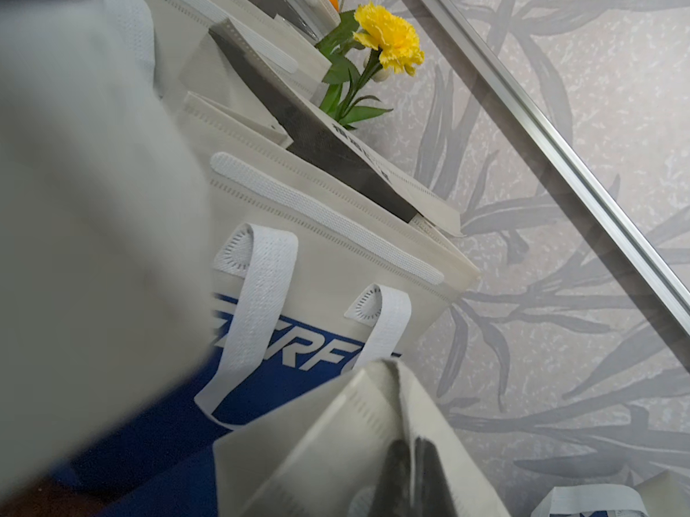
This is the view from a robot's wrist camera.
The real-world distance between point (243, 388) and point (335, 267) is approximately 97 mm.
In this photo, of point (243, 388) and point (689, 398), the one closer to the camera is point (243, 388).
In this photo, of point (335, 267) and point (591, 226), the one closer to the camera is point (335, 267).
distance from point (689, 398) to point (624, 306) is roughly 124 mm
